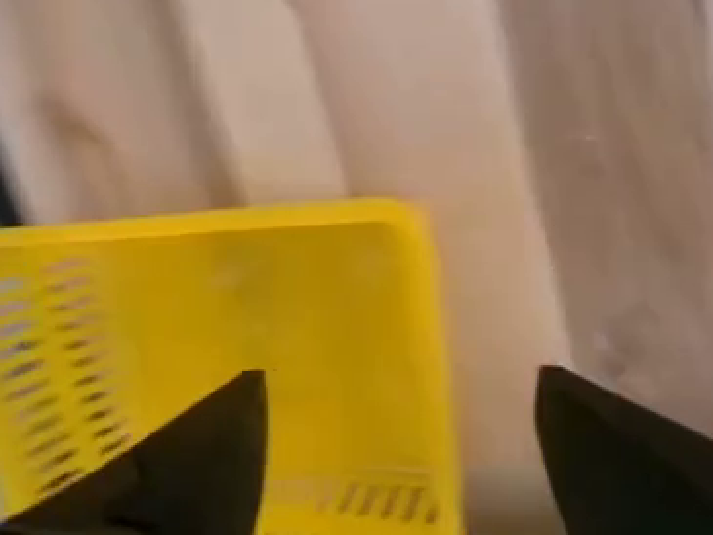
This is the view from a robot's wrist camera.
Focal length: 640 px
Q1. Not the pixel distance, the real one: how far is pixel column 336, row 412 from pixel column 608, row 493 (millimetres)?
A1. 145 millimetres

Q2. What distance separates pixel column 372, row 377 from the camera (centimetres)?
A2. 20.9 centimetres

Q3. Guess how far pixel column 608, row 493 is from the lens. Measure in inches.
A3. 3.2 inches

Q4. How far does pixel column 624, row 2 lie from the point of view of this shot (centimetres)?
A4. 15.4 centimetres

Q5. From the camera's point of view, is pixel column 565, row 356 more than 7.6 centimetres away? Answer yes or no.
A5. Yes

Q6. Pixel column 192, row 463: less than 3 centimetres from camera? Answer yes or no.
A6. No

